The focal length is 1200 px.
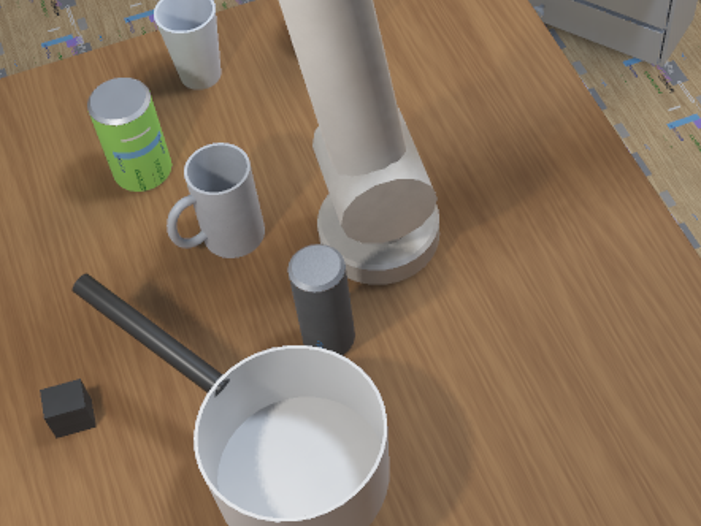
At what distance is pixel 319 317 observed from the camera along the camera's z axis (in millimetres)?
1134

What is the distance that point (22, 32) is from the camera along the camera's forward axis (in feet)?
8.584

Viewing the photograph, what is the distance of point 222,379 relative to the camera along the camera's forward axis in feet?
3.589

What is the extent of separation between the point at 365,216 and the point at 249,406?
21.3cm

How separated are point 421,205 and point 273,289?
0.631ft

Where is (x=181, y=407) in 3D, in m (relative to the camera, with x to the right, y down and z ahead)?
(-0.165, 0.142, 1.189)

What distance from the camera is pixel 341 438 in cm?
115.3

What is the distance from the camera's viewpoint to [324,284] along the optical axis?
1.096 m

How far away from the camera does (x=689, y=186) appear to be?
2.257 m

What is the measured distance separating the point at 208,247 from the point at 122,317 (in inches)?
7.64

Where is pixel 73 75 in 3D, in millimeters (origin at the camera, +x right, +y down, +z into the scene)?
(-331, -225, 1450)

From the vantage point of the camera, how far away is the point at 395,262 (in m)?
1.223

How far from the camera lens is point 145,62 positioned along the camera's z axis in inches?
57.23

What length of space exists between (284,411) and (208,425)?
0.098 meters

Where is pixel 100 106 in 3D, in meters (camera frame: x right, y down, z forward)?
(-0.259, -0.162, 1.254)

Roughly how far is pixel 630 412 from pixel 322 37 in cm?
47.1

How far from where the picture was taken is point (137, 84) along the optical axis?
4.159 ft
